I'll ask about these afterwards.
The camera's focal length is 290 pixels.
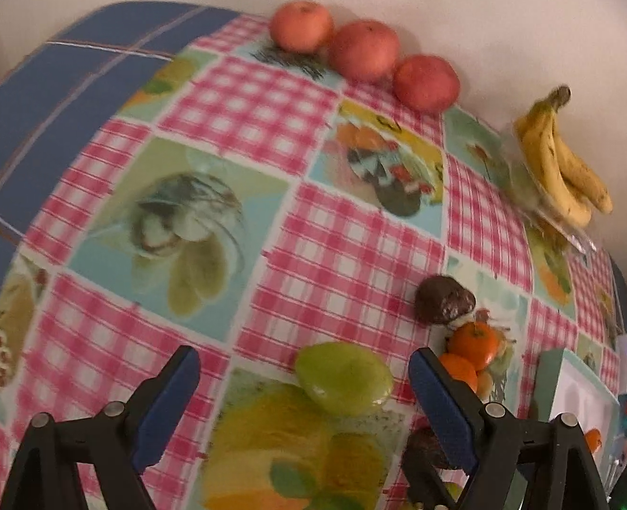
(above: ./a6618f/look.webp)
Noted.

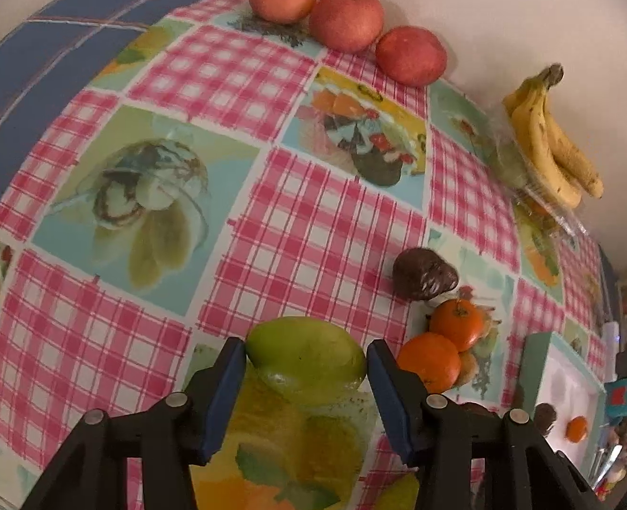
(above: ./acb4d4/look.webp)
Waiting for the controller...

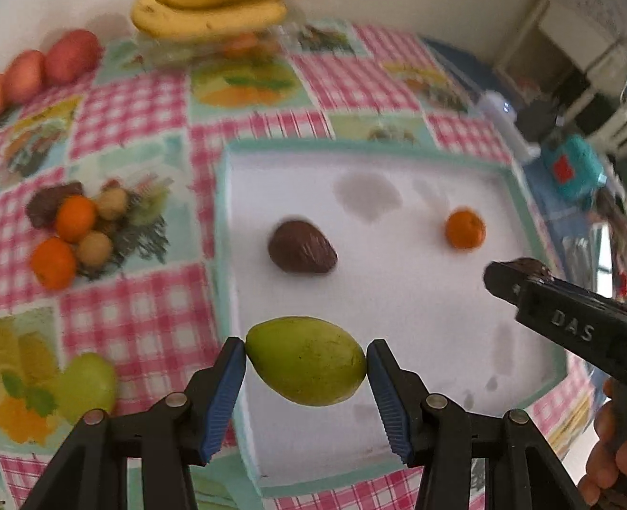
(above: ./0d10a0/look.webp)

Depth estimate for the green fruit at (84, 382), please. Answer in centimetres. The camera is 11.7cm from the green fruit at (84, 382).
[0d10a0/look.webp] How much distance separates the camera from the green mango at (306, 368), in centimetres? Close to 10.2cm.
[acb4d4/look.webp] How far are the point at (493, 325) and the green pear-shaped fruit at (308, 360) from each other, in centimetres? ~19.3cm
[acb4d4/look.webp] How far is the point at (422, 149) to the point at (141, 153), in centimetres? Looks like 22.5cm.
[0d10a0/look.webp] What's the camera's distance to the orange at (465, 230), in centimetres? About 21.6cm.
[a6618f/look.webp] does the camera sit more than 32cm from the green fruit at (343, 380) No.
